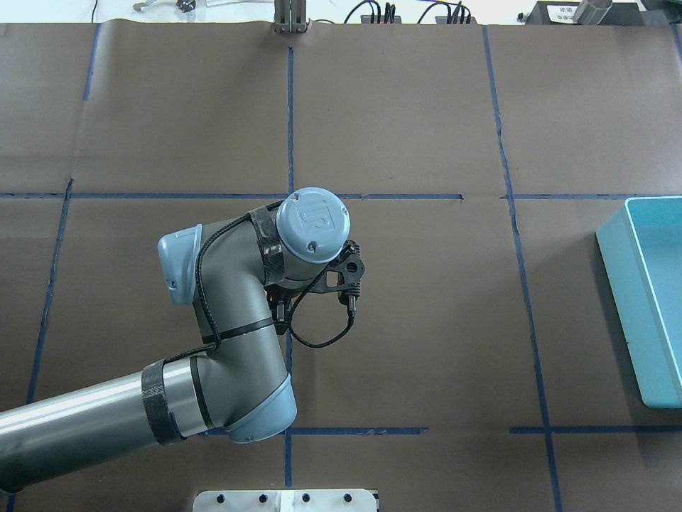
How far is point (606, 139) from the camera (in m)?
0.945
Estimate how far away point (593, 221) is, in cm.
88.6
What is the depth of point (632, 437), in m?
0.759
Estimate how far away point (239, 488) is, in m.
0.718
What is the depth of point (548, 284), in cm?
84.4
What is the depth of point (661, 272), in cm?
84.3
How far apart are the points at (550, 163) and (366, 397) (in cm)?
55.8
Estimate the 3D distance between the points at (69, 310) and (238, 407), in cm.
47.3
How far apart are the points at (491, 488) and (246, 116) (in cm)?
75.8
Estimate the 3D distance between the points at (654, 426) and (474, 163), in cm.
51.4
